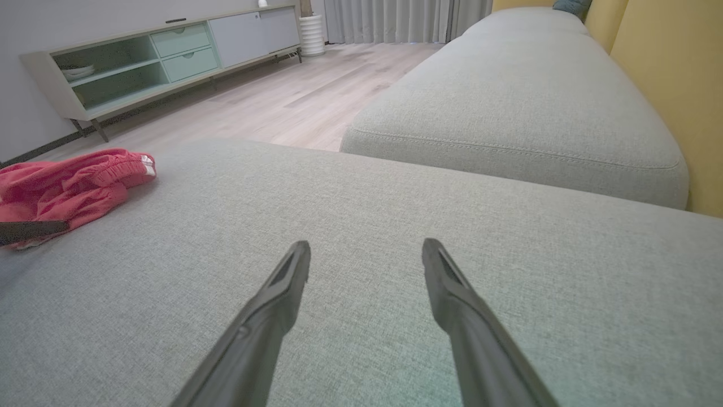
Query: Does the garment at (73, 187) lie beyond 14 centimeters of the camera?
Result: Yes
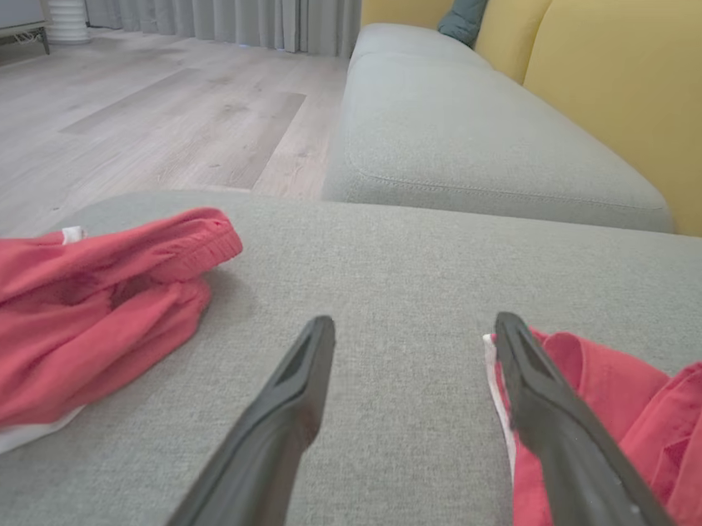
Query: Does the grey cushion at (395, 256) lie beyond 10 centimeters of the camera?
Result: Yes
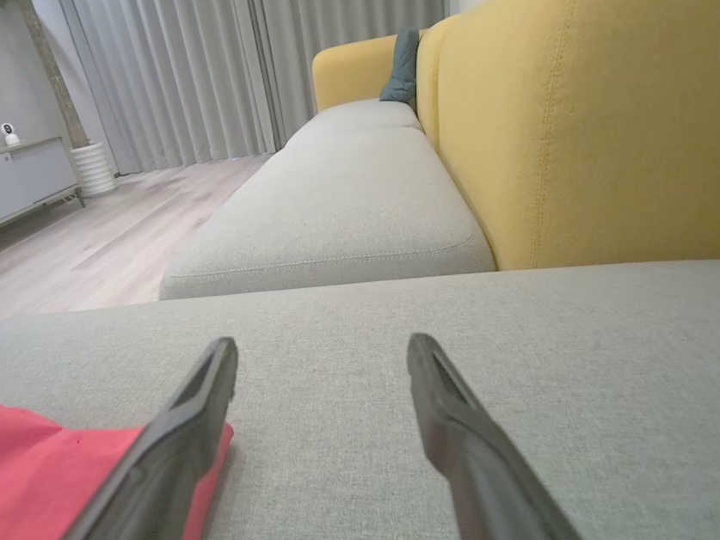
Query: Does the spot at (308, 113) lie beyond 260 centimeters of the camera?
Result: Yes
